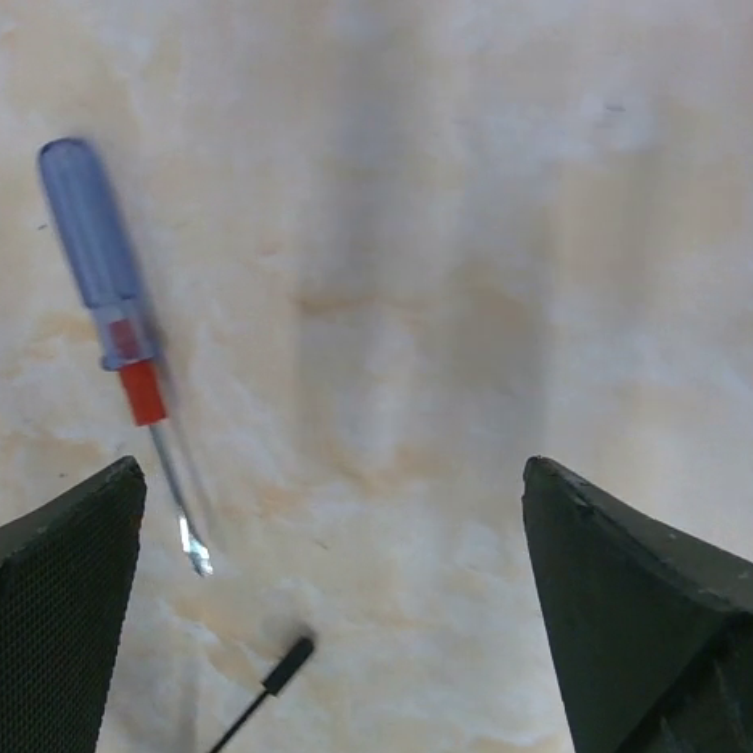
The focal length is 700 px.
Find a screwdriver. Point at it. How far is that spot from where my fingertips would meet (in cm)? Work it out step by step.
Where the fingertips would meet: pixel (335, 476), depth ~ 14.9 cm
Screwdriver: pixel (79, 193), depth ~ 24.1 cm
Ahead = object depth - fingertip depth = 24.1 - 14.9 = 9.2 cm
Right of the fingertips ~ -8.9 cm
Down from the fingertips ~ -8.6 cm
Total distance = sqrt(ahead**2 + right**2 + down**2) = sqrt(9.2**2 + (-8.9)**2 + (-8.6)**2) = 15.4 cm
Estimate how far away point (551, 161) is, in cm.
19.2
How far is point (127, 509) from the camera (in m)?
0.14
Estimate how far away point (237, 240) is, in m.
0.23
